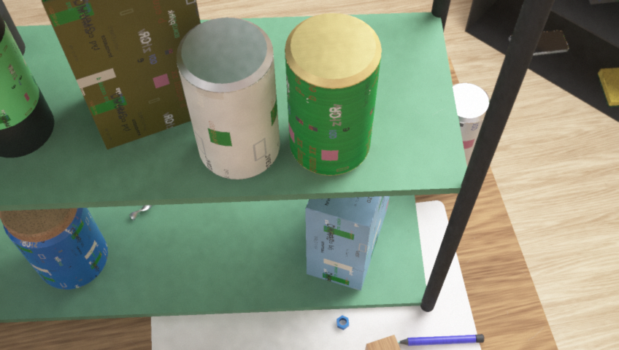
The jar at [58, 243] nearer to the lens than the can at [231, 95]? Answer yes or no. -> no
Compute the depth of the pen at [443, 340] in camera coordinates. In millimetres, please. Digits only. -> 779
Would you say the spot at [93, 265] or the spot at [291, 8] is farther from the camera? -> spot at [291, 8]
Check if the spot at [364, 7] is closer to camera than the spot at [217, 276]. Answer yes or no. -> no
What's the camera depth reading for the spot at [48, 212]? In millimetres, please. Digits only. -> 711
camera to the spot at [133, 217] distance pls
In millimetres, please. Digits only. -> 849
Depth reading at the spot at [170, 25]? In millimetres, please. Digits only. -> 519
